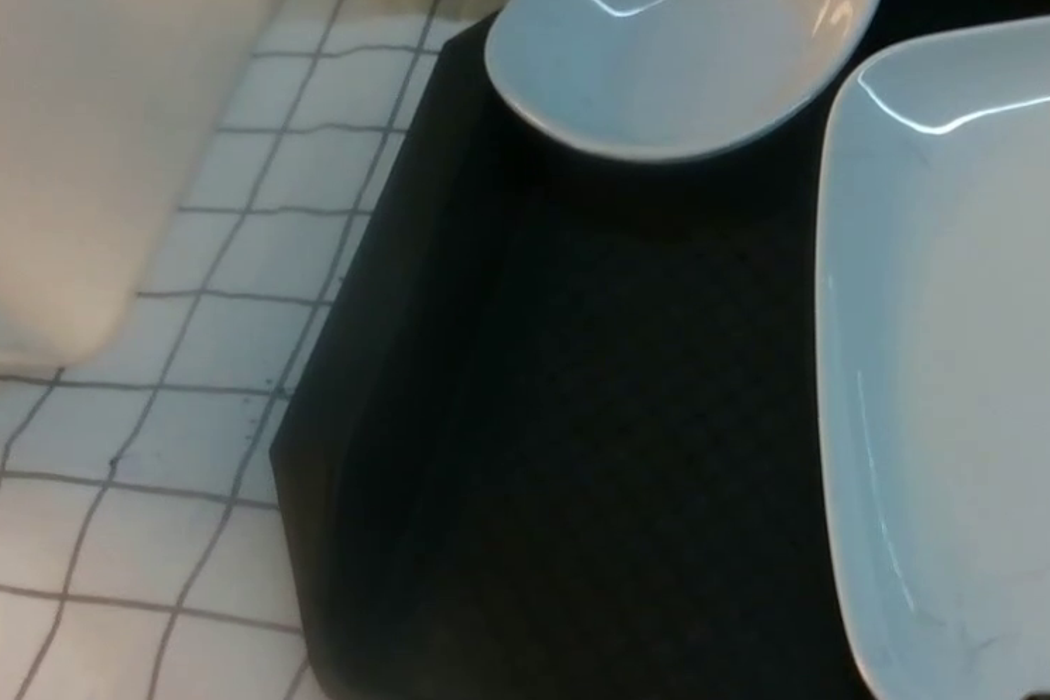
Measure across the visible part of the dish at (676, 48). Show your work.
Actual size ≈ 12.7 cm
Edges: (487, 43), (858, 43)
Size in pixels = 858 - 487 = 371 px
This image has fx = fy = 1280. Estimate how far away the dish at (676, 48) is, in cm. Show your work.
Distance = focal length * actual size / size in pixels = 1280 * 12.7 / 371 = 43.8 cm
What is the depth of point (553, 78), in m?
0.451
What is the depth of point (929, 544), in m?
0.354
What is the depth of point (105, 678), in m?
0.404
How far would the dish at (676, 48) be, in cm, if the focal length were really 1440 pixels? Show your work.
Distance = focal length * actual size / size in pixels = 1440 * 12.7 / 371 = 49.3 cm
